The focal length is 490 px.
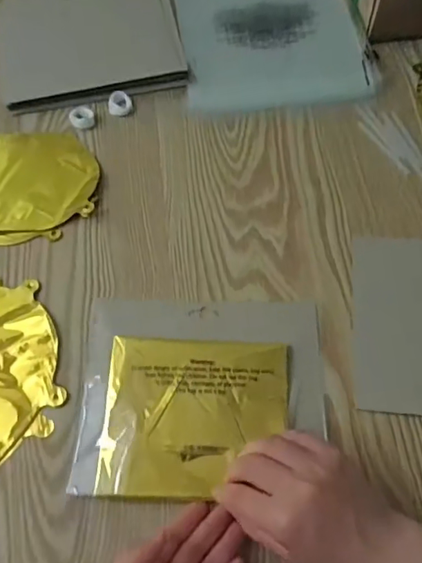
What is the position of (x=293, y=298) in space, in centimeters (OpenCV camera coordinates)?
(7.3, 1.5, 43.7)

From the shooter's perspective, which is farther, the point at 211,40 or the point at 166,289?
the point at 211,40

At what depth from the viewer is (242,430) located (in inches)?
14.70

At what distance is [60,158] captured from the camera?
51.4 cm

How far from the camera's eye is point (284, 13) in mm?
607

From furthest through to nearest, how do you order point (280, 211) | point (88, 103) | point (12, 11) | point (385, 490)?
point (12, 11), point (88, 103), point (280, 211), point (385, 490)

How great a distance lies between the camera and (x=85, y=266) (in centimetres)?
45.8

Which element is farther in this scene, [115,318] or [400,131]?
[400,131]

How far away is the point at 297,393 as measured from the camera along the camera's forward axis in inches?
15.51

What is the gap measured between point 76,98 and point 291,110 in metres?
0.24

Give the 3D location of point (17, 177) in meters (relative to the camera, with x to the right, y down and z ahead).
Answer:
(-0.195, -0.104, 0.508)

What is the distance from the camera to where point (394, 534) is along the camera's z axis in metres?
0.29

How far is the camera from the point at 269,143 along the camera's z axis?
521 mm

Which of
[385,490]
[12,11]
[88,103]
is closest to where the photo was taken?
[385,490]

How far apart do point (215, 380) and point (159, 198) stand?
0.643 feet

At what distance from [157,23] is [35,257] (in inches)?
12.81

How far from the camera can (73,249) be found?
0.47m

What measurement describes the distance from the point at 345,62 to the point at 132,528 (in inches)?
20.46

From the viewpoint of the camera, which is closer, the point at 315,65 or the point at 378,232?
the point at 378,232

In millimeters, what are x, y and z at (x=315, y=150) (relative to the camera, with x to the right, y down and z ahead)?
(108, -134, 516)

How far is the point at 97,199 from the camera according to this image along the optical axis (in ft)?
1.61

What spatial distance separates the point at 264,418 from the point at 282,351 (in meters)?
0.06

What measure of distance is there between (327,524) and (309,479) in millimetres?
27
